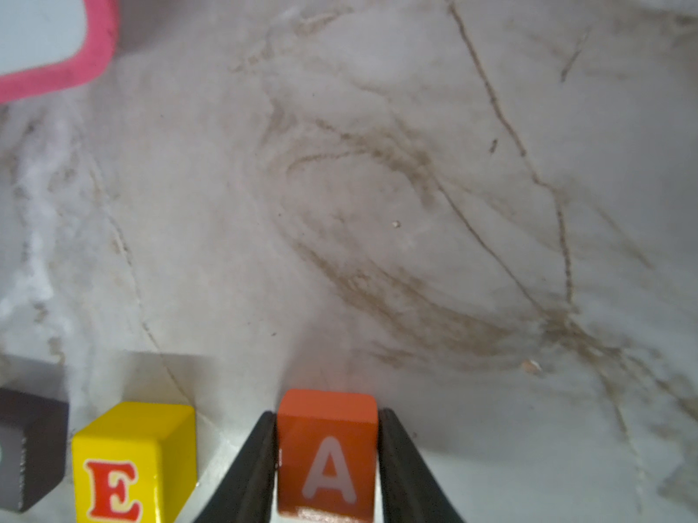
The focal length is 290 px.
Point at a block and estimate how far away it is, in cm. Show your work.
Position in the image: (326, 423)
Opposite edges: (279, 453), (376, 458)
Size in the image = √((376 - 279)² + (458 - 453)²) = 97 px
Real size ≈ 2.8 cm
Depth = focal length · real size / size in the image = 290 · 2.8 / 97 = 8.4 cm
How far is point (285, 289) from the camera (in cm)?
9.8
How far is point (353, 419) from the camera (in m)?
0.084
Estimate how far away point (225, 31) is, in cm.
9.4
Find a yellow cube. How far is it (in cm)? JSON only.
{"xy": [134, 451], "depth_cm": 8.6}
